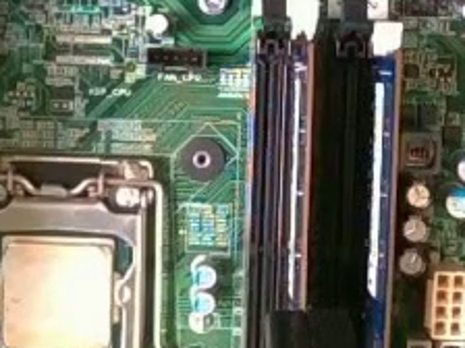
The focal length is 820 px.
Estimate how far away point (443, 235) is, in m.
0.227
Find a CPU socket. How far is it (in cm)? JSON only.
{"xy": [67, 226], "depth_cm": 22.0}
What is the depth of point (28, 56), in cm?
22.2
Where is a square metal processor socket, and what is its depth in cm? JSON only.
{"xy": [59, 278], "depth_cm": 22.0}
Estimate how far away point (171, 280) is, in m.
0.227
